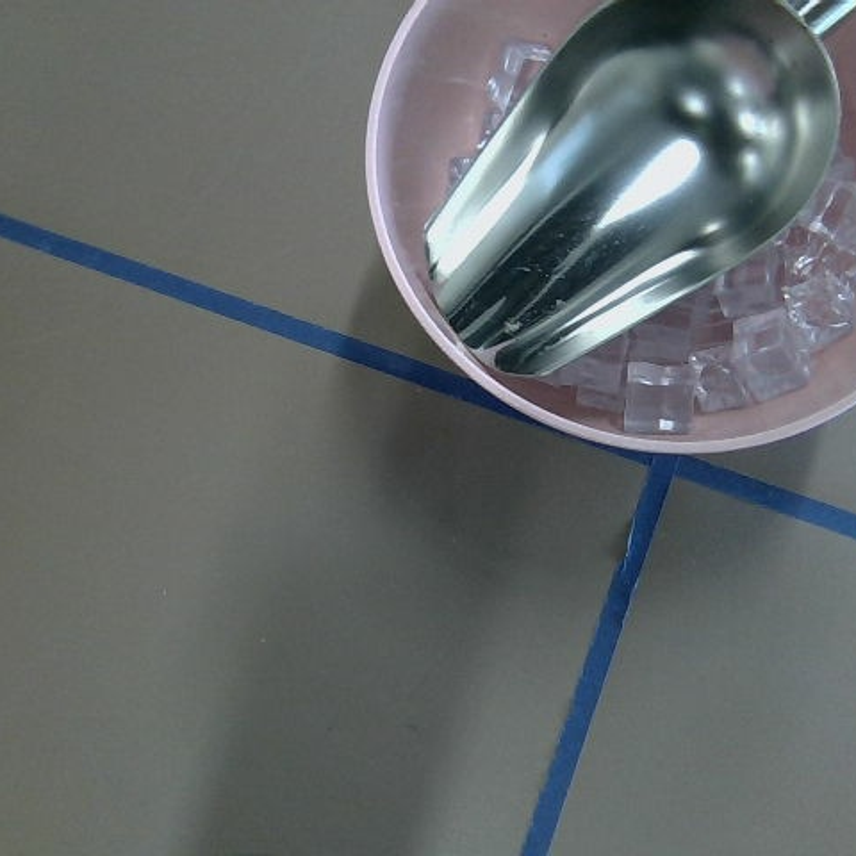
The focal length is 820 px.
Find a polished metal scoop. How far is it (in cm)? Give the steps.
Pixel: (673, 138)
Edge pixels: (542, 73), (756, 248)
Apparent span = √((756 - 542)² + (248 - 73)²) = 276 px
Actual span ≈ 9.5 cm
Distance from the camera = focal length · actual span / apparent span = 820 · 9.5 / 276 = 28.2 cm
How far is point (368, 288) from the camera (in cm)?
36.3
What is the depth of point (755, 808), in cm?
32.6
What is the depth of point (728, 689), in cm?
33.3
